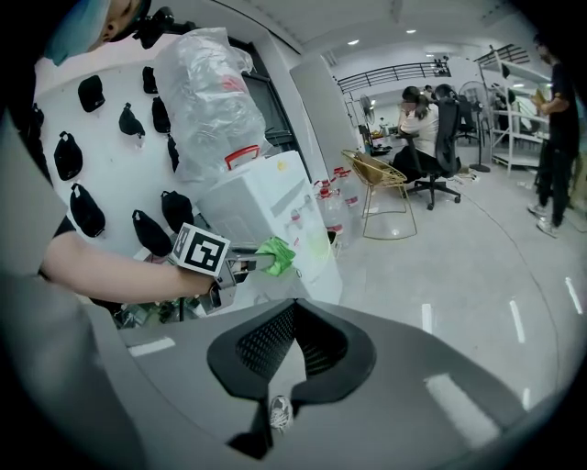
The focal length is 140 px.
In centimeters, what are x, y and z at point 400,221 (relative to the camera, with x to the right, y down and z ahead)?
(97.6, -9.5, 111.9)

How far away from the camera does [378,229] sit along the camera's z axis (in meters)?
1.158

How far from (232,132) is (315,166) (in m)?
1.516

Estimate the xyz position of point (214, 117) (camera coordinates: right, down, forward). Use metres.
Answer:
(-0.201, -0.281, 0.251)

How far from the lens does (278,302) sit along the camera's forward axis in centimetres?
9.8

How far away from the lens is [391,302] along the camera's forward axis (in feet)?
2.113

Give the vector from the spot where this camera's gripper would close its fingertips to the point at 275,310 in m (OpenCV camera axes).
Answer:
(-0.007, 0.001, -0.020)

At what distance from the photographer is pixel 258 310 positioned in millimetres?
85

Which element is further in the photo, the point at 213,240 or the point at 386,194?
the point at 386,194

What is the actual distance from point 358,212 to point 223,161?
1.385 m

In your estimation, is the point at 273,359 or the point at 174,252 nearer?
the point at 273,359

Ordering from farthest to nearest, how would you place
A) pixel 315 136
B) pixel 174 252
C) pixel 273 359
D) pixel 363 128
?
1. pixel 363 128
2. pixel 315 136
3. pixel 174 252
4. pixel 273 359

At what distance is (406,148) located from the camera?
111.3 cm

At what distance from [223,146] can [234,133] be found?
0.044m

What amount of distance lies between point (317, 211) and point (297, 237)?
0.156m

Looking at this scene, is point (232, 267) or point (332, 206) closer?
point (232, 267)

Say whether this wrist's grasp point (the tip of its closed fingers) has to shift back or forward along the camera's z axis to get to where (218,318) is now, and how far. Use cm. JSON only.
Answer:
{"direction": "back", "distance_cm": 3.5}

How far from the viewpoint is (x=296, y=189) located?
0.423m

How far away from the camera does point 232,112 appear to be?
0.270m

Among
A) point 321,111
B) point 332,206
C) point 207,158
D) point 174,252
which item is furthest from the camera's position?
point 321,111

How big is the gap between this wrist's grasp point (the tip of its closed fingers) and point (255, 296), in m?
0.630

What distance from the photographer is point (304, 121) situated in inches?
55.14

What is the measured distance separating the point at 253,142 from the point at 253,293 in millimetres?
652

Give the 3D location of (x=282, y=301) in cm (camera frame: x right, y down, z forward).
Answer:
(-1.1, 5.3, 9.9)

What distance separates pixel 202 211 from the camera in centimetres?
40.8

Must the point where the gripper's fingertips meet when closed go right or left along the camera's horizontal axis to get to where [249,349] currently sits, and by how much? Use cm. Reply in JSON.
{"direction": "left", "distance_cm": 1.8}

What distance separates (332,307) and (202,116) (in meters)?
0.446
